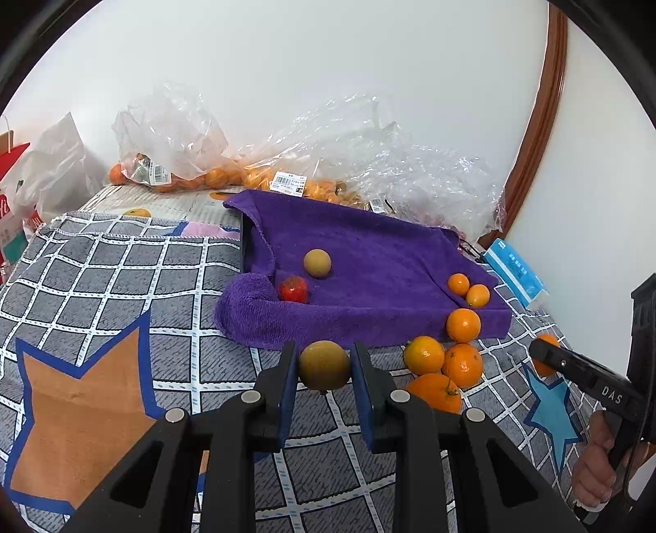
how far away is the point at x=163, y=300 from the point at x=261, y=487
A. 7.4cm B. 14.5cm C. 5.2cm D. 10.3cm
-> B
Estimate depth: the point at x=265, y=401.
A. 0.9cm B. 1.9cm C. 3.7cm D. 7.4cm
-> D
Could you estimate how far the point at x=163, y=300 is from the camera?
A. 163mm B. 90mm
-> A
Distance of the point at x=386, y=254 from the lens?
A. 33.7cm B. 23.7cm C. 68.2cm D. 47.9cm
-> A
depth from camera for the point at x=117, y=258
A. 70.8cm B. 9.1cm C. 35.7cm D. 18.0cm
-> D
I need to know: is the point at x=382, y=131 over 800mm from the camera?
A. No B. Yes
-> A
